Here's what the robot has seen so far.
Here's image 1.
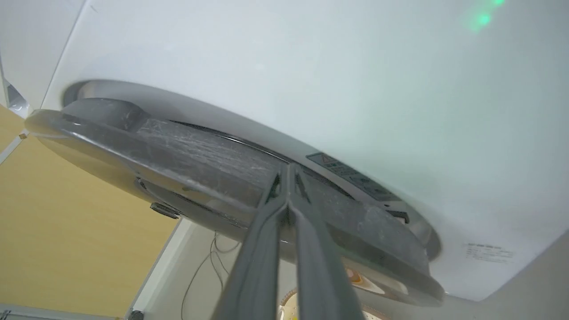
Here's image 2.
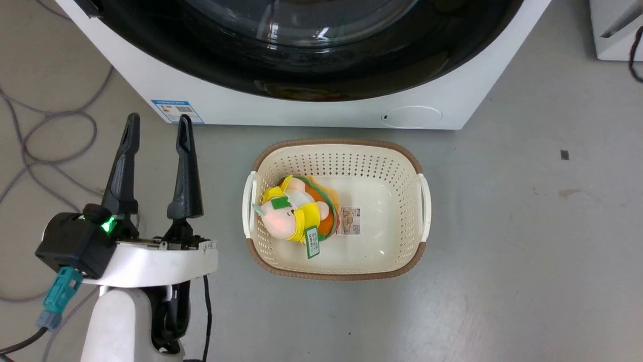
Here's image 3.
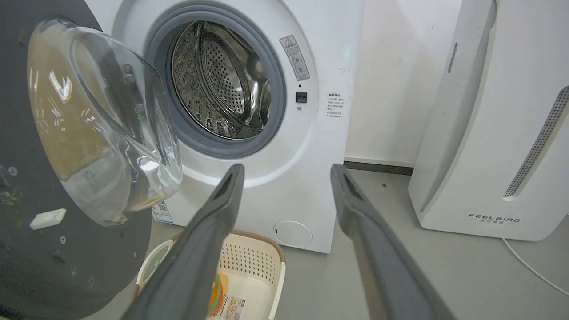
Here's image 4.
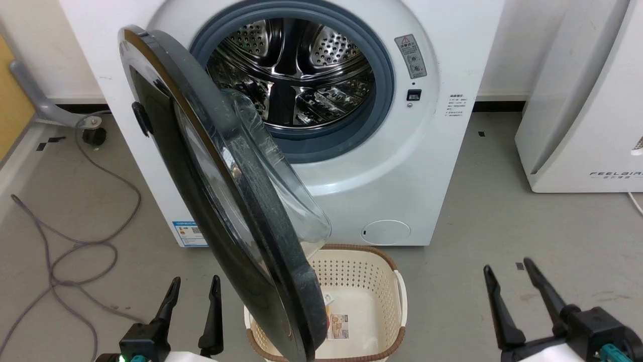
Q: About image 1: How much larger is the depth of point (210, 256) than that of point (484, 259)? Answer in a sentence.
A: Subtracting the depth of point (484, 259) from that of point (210, 256) gives 80.0 centimetres.
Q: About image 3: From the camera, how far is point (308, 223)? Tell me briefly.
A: The camera's distance to point (308, 223) comes out to 58.9 centimetres.
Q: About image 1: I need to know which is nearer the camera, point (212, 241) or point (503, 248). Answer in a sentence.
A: Looking at point (212, 241) and point (503, 248), the camera sits closer to point (503, 248).
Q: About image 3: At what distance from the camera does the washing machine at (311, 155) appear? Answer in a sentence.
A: In camera coordinates, the washing machine at (311, 155) has a depth of 48.0 centimetres.
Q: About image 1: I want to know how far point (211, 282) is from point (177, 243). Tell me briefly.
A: Point (211, 282) and point (177, 243) are 35.8 centimetres apart.
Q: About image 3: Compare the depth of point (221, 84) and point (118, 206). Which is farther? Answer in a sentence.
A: Looking at point (221, 84) and point (118, 206), the one further back is point (221, 84).
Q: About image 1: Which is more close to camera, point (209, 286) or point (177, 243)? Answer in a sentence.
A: Out of point (209, 286) and point (177, 243), closest to the camera is point (209, 286).
